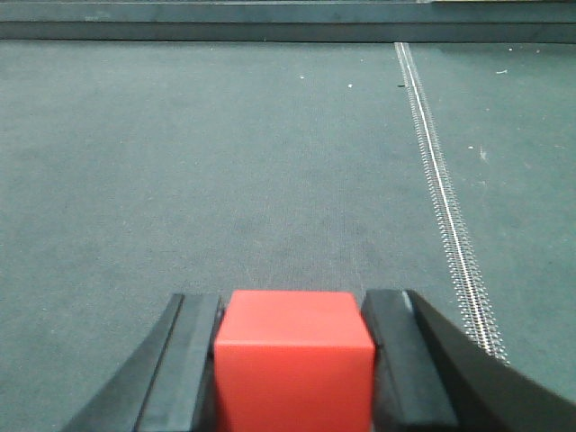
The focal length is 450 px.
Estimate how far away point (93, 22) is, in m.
0.938
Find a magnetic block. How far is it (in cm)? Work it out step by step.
Position in the image: (294, 350)
Endpoints: (215, 361), (373, 361)
Span in the image = 373 − 215 = 158 px
Physical span ≈ 3.1 cm
Depth = focal length × physical span / span in the image = 450 × 3.1 / 158 = 8.8 cm
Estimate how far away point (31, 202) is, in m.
0.547
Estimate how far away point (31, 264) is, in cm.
46.5
